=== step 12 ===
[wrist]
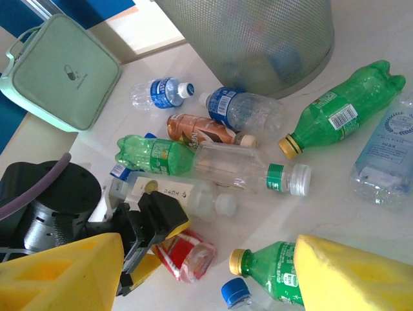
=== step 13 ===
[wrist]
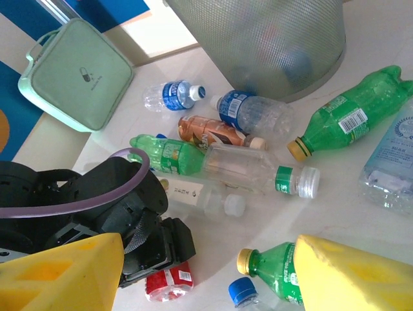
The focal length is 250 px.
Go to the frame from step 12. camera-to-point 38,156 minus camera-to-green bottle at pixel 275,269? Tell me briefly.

By about 47.3 cm.

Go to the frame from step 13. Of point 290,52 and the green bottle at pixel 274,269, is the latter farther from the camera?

no

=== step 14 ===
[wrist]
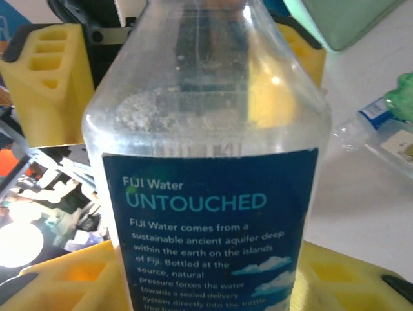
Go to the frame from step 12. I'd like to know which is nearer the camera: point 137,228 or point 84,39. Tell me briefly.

The closer one is point 137,228.

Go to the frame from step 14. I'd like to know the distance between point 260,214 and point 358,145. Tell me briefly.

~45.6 cm

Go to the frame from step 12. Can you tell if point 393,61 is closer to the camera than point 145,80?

yes

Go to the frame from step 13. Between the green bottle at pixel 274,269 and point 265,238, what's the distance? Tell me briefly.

It's about 7.9 cm.

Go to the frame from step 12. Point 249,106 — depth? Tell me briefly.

38.2 cm from the camera.

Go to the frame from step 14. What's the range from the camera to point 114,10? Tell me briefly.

Looks like 19.1 cm.

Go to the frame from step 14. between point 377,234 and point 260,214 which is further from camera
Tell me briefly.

Point 377,234 is the more distant one.

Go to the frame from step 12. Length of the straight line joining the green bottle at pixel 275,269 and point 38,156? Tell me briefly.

I get 73.7 cm.

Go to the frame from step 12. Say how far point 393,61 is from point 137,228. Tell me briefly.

My estimate is 41.1 cm.

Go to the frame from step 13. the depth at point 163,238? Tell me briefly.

Approximately 30.3 cm.

